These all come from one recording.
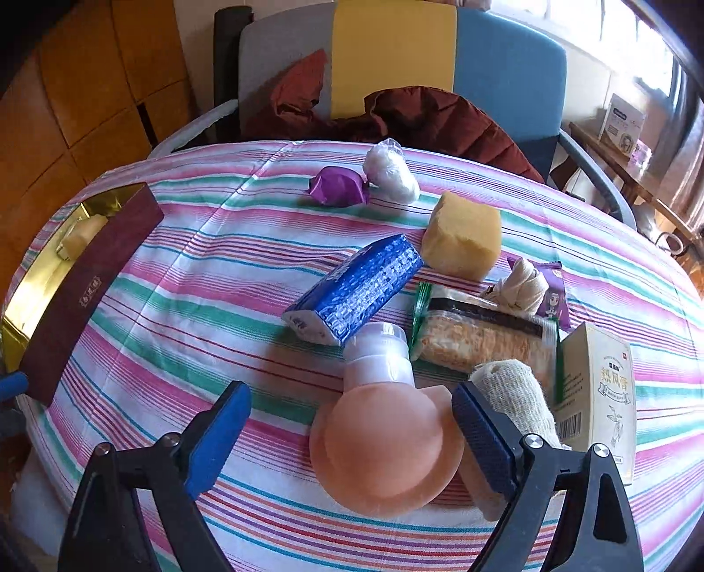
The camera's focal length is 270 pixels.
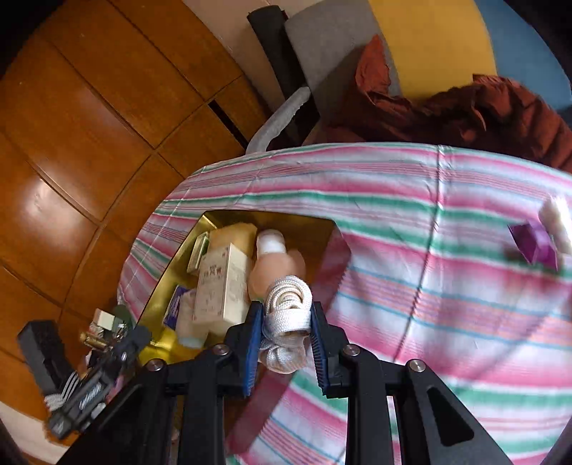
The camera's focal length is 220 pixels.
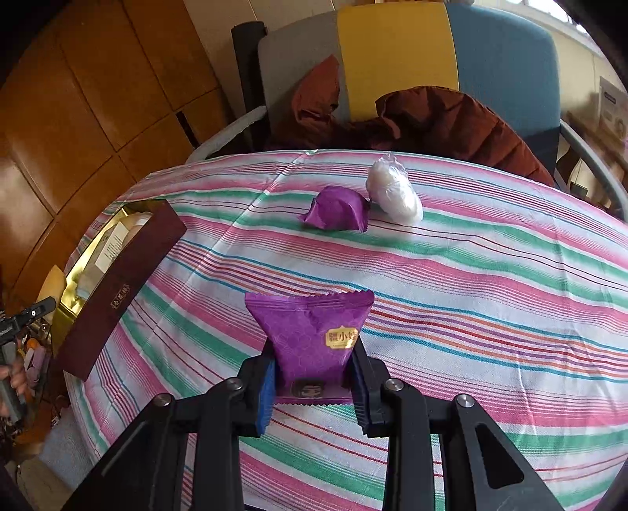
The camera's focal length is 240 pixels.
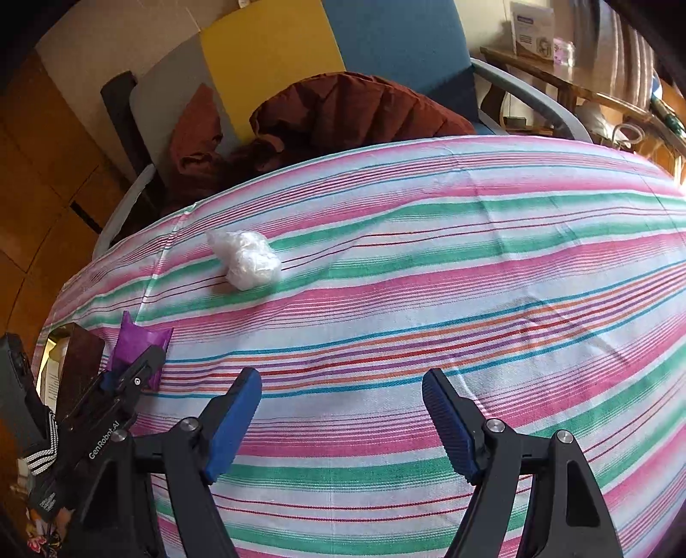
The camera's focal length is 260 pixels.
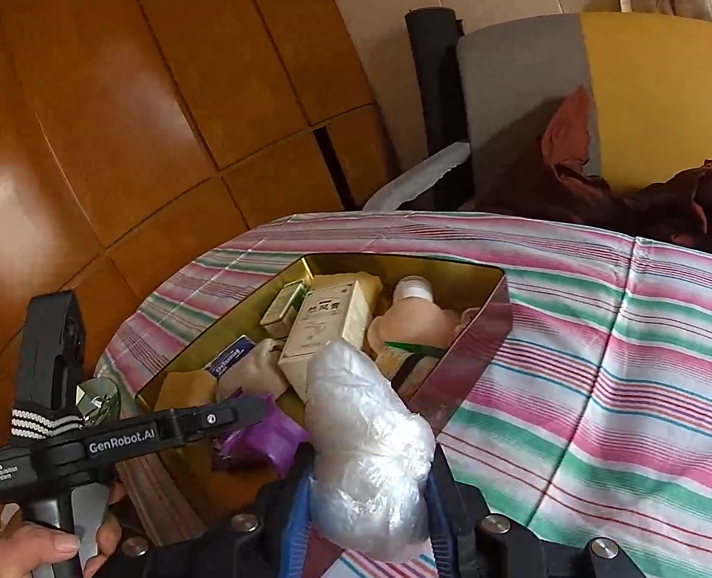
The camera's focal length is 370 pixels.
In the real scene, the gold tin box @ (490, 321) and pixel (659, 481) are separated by 164 millimeters, point to point.
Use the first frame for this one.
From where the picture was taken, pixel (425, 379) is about 154 millimeters away.
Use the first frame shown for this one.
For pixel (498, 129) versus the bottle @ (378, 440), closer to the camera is the bottle @ (378, 440).
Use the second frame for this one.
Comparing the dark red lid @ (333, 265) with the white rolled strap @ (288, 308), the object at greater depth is the dark red lid.
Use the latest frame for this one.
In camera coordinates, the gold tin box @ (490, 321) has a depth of 256 millimeters.
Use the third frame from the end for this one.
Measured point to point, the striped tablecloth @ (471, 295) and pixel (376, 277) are 76 millimeters apart.
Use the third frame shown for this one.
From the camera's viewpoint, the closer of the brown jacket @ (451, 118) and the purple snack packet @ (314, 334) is the purple snack packet.
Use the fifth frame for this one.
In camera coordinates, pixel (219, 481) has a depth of 262 millimeters.
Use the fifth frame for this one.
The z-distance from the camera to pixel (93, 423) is 435 millimeters.
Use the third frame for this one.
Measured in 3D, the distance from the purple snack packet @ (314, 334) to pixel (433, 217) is 176 millimeters.
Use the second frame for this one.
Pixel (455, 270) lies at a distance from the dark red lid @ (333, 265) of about 126 millimeters.
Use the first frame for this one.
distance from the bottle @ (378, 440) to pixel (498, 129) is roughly 532 millimeters
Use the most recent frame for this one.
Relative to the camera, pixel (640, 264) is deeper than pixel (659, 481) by 167 millimeters.
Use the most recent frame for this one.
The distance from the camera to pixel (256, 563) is 60 millimeters.
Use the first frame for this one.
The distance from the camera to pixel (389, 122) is 441 millimeters.
